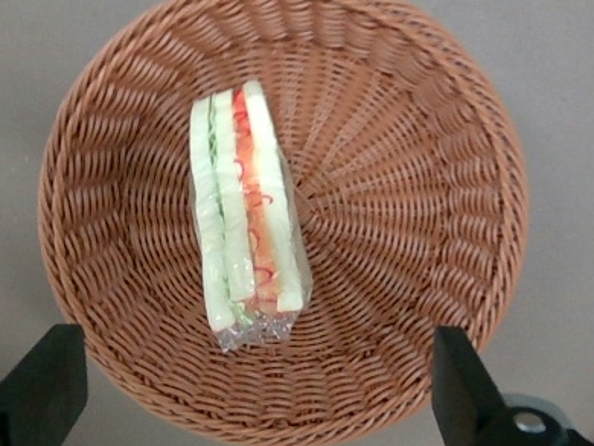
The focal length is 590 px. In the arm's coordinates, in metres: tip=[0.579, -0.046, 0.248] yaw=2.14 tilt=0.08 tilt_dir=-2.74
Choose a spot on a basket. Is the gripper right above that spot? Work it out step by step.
Basket: at (427, 216)
Where the gripper would land: (278, 226)
Offset right in the picture ≈ 0.097 m
Offset up in the picture ≈ -0.016 m
Picture right, in the arm's axes = (cos(yaw), sin(yaw)) = (cos(2.14), sin(2.14)) = (-0.539, 0.842)
Picture up, in the arm's axes = (-sin(yaw), cos(yaw)) = (-0.842, -0.539)
Move = offset right × picture right + offset up × picture up = 0.097 × (-0.539, 0.842) + (-0.016) × (-0.842, -0.539) = (-0.039, 0.090) m
Target = tip + move = (0.579, -0.046) + (-0.039, 0.090) = (0.540, 0.044) m
Length of the move = √((-0.039)² + 0.090²) = 0.098 m
Lined up (within 0.02 m)? 0.098 ≥ 0.02, so no
